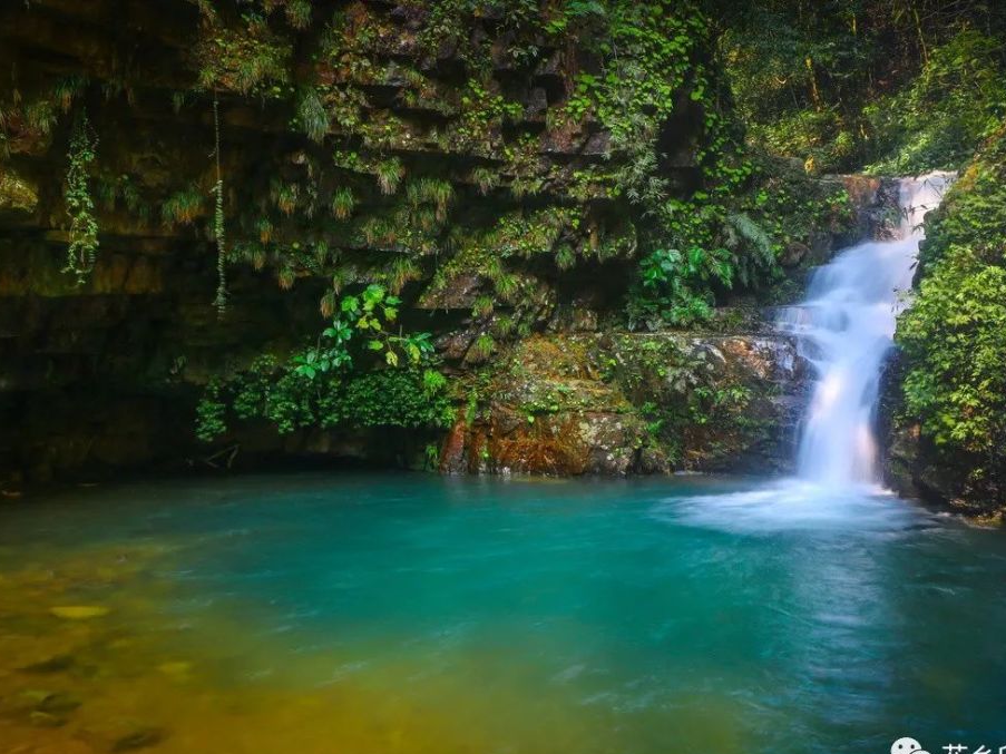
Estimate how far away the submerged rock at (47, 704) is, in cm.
413.3
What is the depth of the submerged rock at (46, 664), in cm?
460.5
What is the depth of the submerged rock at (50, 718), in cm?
393.2
